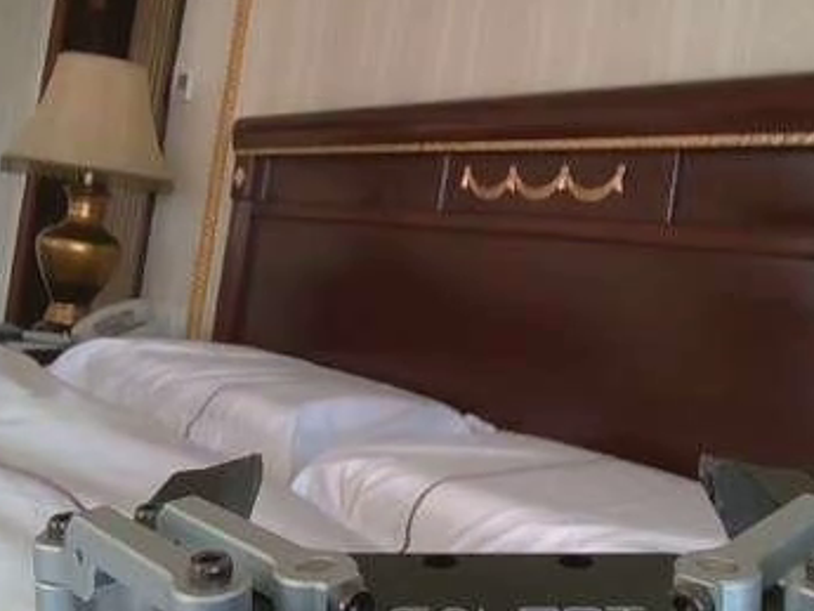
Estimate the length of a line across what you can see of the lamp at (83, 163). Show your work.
True size ≈ 58.3 cm
Opposite edges: (61, 56), (108, 277)
Apparent size = √((108 − 61)² + (277 − 56)²) = 226 px
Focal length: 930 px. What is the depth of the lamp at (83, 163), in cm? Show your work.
Distance = focal length × true size ÷ apparent size = 930 × 58.3 ÷ 226 = 239.9 cm
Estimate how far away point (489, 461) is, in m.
1.04
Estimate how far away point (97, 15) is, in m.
3.48
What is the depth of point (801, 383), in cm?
110.9
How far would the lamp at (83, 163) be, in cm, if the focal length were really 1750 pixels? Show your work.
Distance = focal length × true size ÷ apparent size = 1750 × 58.3 ÷ 226 = 451.4 cm
